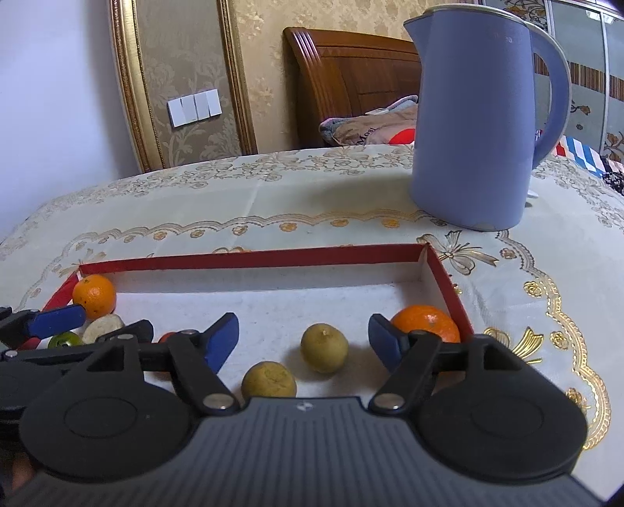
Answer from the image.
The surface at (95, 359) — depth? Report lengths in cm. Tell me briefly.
I'd say 6.5 cm.

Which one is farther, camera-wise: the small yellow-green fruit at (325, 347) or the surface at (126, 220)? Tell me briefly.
The surface at (126, 220) is deeper.

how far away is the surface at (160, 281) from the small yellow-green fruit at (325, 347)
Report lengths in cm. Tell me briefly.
Approximately 15.6 cm.

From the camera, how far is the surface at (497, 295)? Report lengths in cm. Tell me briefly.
Approximately 19.0 cm.

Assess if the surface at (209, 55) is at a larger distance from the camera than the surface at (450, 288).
yes

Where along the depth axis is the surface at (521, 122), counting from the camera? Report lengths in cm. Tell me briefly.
20.8 cm.

